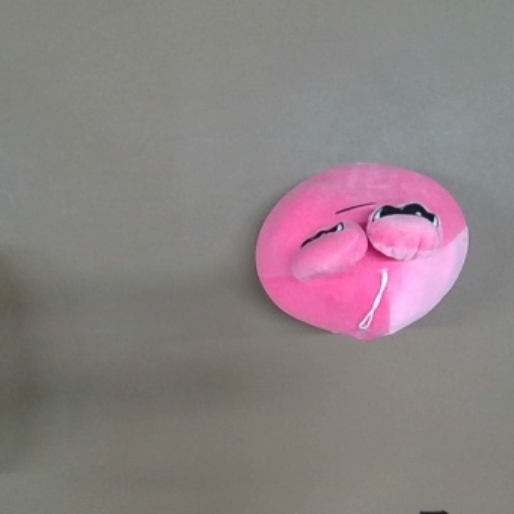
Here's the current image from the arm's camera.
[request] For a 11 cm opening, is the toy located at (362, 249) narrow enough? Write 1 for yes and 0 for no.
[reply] 0
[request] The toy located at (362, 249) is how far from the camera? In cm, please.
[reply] 43.0 cm
